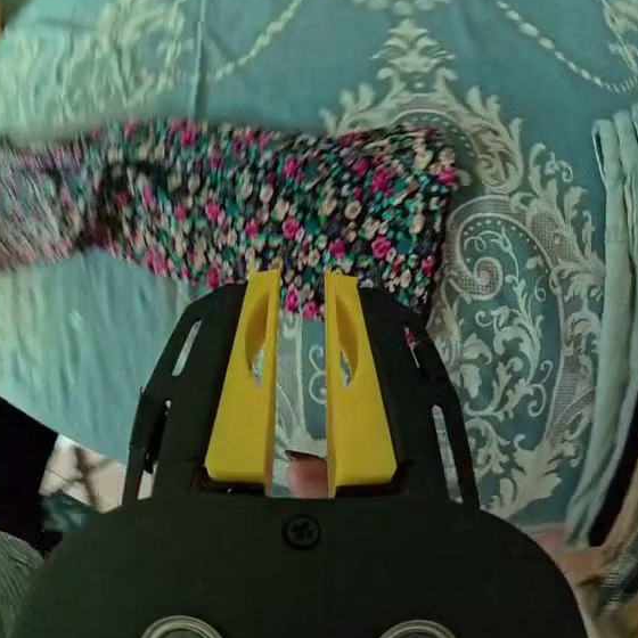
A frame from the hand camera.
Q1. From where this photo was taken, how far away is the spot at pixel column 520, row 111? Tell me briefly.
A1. It's 10.3 inches away.

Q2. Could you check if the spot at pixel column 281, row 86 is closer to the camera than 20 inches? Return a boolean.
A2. True

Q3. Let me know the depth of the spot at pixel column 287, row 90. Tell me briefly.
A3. I'd say 12.1 inches.

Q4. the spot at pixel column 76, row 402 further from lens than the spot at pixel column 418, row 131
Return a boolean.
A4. True

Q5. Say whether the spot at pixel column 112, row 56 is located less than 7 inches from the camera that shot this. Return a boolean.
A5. False

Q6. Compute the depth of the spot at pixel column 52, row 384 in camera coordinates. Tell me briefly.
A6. 16.5 inches.

